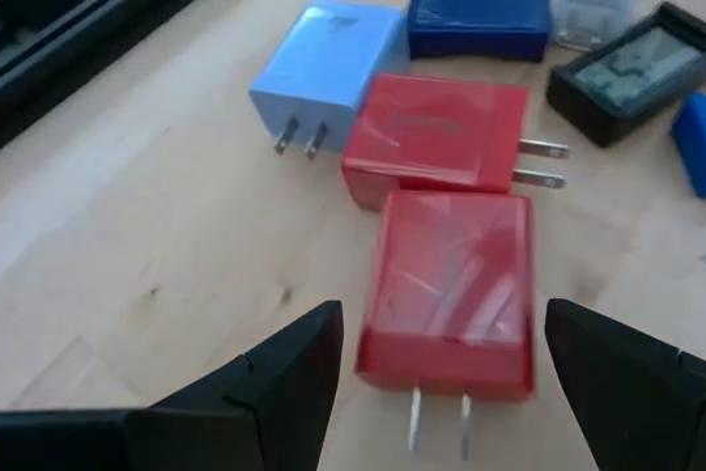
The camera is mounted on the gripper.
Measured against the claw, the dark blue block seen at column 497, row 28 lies right.
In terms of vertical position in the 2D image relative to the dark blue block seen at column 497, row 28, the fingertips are further down.
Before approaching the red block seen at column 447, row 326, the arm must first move 0.1 cm to the right and 0.3 cm down.
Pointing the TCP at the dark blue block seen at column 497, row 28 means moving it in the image up.
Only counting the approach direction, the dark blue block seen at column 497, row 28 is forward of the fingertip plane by 9.9 cm.
